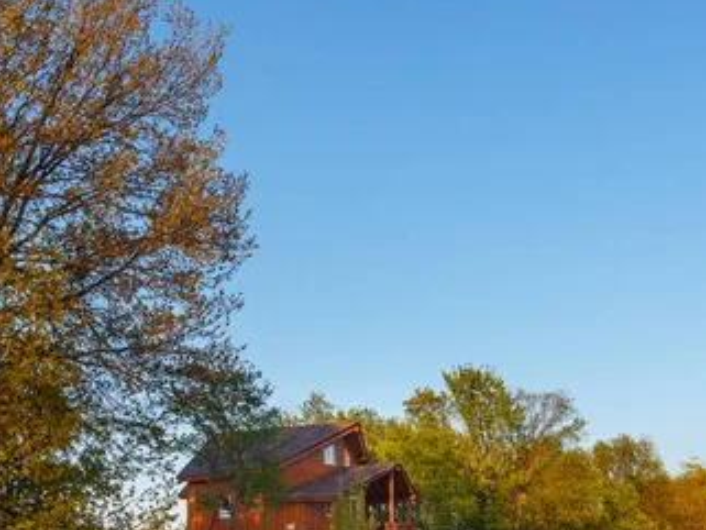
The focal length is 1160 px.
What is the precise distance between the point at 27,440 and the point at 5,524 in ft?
13.3

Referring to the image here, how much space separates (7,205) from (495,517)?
44386 millimetres

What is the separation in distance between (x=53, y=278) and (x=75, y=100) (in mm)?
5129

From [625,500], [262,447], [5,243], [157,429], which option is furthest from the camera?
[625,500]

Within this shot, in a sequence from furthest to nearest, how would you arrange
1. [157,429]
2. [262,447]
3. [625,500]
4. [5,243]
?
[625,500] > [262,447] > [157,429] > [5,243]

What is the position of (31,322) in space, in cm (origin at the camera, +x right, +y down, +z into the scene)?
(-696, 125, 2516)

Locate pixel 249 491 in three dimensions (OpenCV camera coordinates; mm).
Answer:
(-5017, 11006, 55799)

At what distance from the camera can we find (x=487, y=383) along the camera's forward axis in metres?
69.4

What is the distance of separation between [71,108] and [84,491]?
30.8ft

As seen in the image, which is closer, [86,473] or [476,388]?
[86,473]

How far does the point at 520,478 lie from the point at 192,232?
140 feet

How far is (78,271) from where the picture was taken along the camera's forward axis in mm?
27783

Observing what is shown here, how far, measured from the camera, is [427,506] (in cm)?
6760

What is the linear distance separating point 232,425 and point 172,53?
10687 mm

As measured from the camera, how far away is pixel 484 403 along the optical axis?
227ft

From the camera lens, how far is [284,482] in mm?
63611

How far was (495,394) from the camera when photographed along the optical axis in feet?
227

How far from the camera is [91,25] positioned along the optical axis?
28.3 meters

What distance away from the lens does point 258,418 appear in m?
47.5

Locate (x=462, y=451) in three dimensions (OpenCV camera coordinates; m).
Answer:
(6.52, 11.08, 67.95)

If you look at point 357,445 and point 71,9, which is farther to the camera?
point 357,445

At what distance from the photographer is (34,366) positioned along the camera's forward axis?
25462 millimetres

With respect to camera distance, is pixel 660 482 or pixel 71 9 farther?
pixel 660 482
